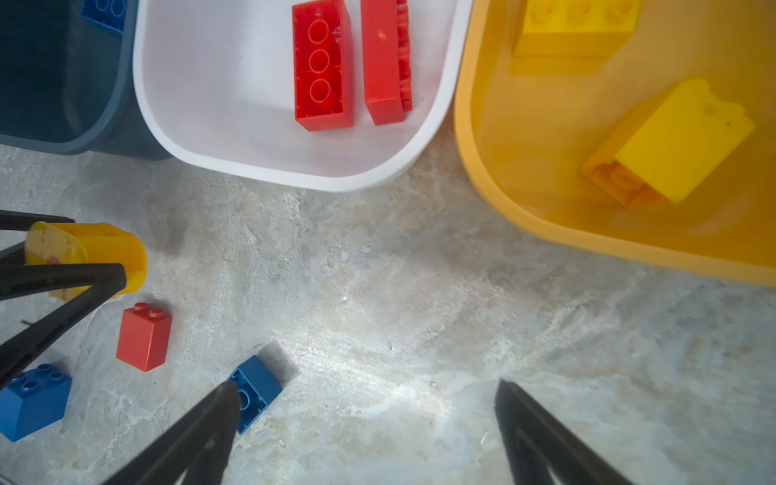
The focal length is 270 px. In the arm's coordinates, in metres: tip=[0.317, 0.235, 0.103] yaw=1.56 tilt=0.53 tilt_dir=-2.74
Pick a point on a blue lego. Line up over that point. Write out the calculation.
Blue lego: pixel (260, 388)
Where the gripper would land: (397, 325)
Gap right in the image ≈ -0.091 m
Gap up in the image ≈ -0.040 m
Image right, in the arm's axes = (cos(yaw), sin(yaw)) = (cos(1.56), sin(1.56)) = (0.011, 1.000)
Image up, in the arm's axes = (-sin(yaw), cos(yaw)) = (-1.000, 0.011)
Move = gap right × image right + gap up × image up = -0.091 × (0.011, 1.000) + (-0.040) × (-1.000, 0.011) = (0.039, -0.091) m
New position = tip + move = (0.317, 0.235) + (0.039, -0.091) = (0.356, 0.144) m
Length of the move = √(0.039² + (-0.091)²) = 0.099 m
Lined up to begin with (within 0.02 m)? 0.099 ≥ 0.02, so no
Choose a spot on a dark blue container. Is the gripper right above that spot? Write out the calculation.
Dark blue container: pixel (68, 103)
Where the gripper would land: (397, 325)
Gap right in the image ≈ -0.276 m
Gap up in the image ≈ 0.164 m
Image right, in the arm's axes = (cos(yaw), sin(yaw)) = (cos(1.56), sin(1.56)) = (0.011, 1.000)
Image up, in the arm's axes = (-sin(yaw), cos(yaw)) = (-1.000, 0.011)
Move = gap right × image right + gap up × image up = -0.276 × (0.011, 1.000) + 0.164 × (-1.000, 0.011) = (-0.167, -0.274) m
New position = tip + move = (0.317, 0.235) + (-0.167, -0.274) = (0.150, -0.039) m
Length of the move = √((-0.167)² + (-0.274)²) = 0.321 m
Lined up (within 0.02 m)? 0.321 ≥ 0.02, so no
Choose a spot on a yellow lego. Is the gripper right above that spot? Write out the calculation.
Yellow lego: pixel (561, 27)
Where the gripper would land: (397, 325)
Gap right in the image ≈ 0.086 m
Gap up in the image ≈ 0.149 m
Image right, in the arm's axes = (cos(yaw), sin(yaw)) = (cos(1.56), sin(1.56)) = (0.011, 1.000)
Image up, in the arm's axes = (-sin(yaw), cos(yaw)) = (-1.000, 0.011)
Move = gap right × image right + gap up × image up = 0.086 × (0.011, 1.000) + 0.149 × (-1.000, 0.011) = (-0.148, 0.088) m
New position = tip + move = (0.317, 0.235) + (-0.148, 0.088) = (0.169, 0.323) m
Length of the move = √((-0.148)² + 0.088²) = 0.172 m
Lined up (within 0.02 m)? 0.172 ≥ 0.02, so no
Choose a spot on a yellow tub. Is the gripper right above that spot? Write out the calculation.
Yellow tub: pixel (537, 110)
Where the gripper would land: (397, 325)
Gap right in the image ≈ 0.082 m
Gap up in the image ≈ 0.121 m
Image right, in the arm's axes = (cos(yaw), sin(yaw)) = (cos(1.56), sin(1.56)) = (0.011, 1.000)
Image up, in the arm's axes = (-sin(yaw), cos(yaw)) = (-1.000, 0.011)
Move = gap right × image right + gap up × image up = 0.082 × (0.011, 1.000) + 0.121 × (-1.000, 0.011) = (-0.120, 0.083) m
New position = tip + move = (0.317, 0.235) + (-0.120, 0.083) = (0.197, 0.318) m
Length of the move = √((-0.120)² + 0.083²) = 0.146 m
Lined up (within 0.02 m)? 0.146 ≥ 0.02, so no
